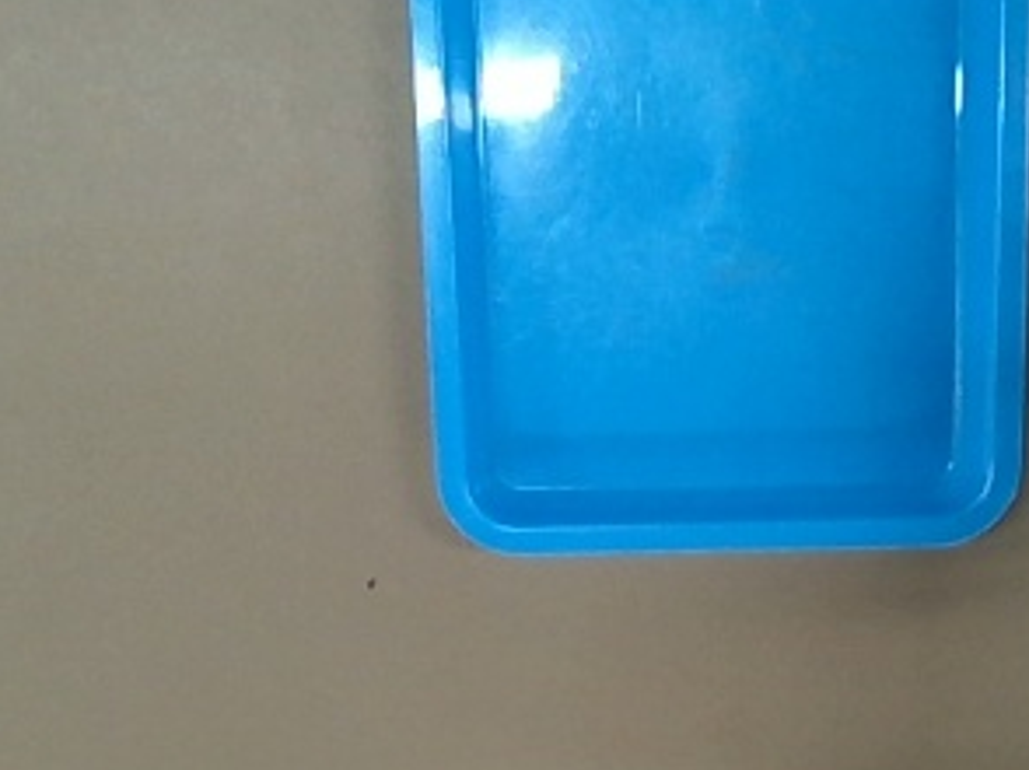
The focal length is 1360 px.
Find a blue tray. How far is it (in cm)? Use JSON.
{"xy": [726, 1], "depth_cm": 60.1}
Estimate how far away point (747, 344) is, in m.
0.632
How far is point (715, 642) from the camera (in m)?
0.665
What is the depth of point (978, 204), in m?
0.603
